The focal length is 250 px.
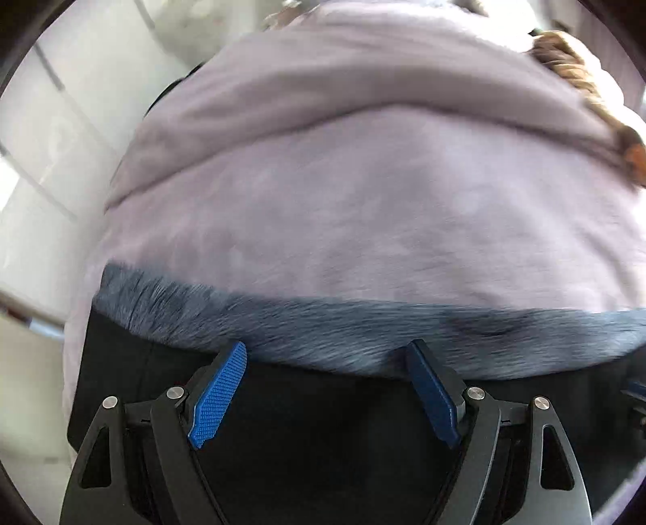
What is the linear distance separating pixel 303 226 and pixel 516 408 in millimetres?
149

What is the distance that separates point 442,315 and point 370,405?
0.062 meters

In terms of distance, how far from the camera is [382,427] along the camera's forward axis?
99 millimetres

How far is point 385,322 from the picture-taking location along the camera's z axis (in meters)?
0.132

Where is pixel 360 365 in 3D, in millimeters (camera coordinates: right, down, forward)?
(20, 48, 127)

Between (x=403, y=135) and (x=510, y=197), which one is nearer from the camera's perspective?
(x=510, y=197)

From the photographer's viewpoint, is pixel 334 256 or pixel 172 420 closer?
pixel 172 420

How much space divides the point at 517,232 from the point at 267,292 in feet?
0.523

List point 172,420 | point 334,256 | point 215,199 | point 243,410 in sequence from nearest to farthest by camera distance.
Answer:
1. point 172,420
2. point 243,410
3. point 334,256
4. point 215,199

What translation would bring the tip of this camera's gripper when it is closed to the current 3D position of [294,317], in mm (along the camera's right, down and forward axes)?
(-16, -12, 4)

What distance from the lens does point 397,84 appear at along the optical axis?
0.169m

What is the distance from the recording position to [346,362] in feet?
0.419

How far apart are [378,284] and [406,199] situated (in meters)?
0.058

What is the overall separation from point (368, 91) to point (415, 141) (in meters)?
0.074

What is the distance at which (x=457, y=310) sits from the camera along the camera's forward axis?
0.125 meters

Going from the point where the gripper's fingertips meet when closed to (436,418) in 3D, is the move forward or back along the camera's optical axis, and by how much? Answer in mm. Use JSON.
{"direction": "back", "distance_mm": 51}

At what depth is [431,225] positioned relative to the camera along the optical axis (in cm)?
13.3

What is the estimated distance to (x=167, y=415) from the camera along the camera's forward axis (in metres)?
0.063

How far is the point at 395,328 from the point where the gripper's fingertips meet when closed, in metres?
0.040

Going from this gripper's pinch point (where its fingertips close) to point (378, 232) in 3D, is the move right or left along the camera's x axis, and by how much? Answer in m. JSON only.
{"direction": "right", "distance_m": 0.032}

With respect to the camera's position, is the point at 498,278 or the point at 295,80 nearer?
the point at 498,278

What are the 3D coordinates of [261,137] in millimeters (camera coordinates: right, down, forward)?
(-59, -132, 207)

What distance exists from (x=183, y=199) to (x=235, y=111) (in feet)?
0.335

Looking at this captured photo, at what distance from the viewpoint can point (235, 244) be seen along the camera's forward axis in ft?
0.513

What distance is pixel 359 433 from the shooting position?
10.0 centimetres

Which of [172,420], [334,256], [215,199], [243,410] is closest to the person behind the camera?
[172,420]

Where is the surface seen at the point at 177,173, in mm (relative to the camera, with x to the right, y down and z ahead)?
(-155, -108, 215)
